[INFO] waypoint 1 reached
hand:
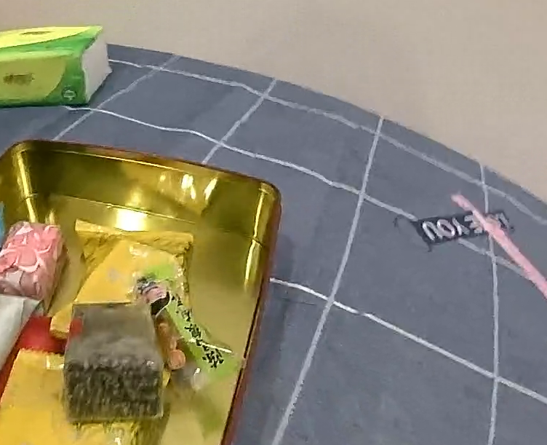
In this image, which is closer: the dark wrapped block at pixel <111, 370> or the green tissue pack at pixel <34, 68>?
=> The dark wrapped block
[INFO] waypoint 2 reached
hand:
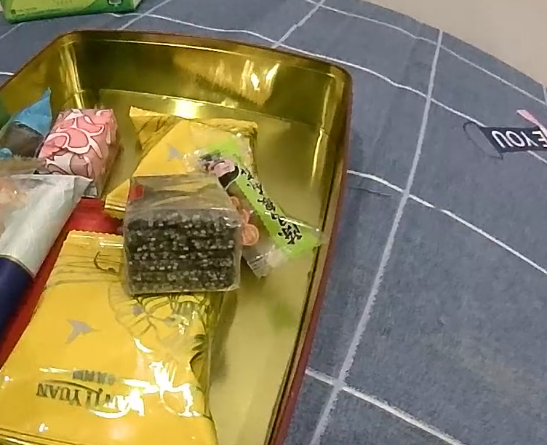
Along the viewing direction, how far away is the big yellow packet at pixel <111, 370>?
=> 12.2 centimetres
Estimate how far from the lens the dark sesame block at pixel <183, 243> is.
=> 13.9 centimetres
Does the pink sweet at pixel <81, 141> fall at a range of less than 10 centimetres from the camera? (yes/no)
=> No
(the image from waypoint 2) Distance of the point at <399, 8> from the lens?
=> 45.6 centimetres
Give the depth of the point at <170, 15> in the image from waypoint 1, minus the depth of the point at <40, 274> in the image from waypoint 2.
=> 35.1 centimetres
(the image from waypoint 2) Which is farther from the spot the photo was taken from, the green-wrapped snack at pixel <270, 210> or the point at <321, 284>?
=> The green-wrapped snack at pixel <270, 210>
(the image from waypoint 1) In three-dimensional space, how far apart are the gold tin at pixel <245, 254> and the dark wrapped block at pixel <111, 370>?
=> 15.1 centimetres
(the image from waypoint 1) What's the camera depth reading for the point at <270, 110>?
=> 45.6 centimetres
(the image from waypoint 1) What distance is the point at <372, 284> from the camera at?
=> 29.4 centimetres
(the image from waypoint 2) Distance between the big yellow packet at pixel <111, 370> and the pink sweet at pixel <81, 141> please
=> 13.5 centimetres
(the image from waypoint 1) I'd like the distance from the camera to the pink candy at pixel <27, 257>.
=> 21.8 centimetres
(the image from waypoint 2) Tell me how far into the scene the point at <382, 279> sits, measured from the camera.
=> 21.2 centimetres
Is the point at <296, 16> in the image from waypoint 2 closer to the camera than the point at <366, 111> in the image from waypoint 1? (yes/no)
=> Yes
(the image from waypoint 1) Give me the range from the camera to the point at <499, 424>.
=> 23.5 centimetres
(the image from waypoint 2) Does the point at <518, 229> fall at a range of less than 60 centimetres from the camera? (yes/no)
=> Yes
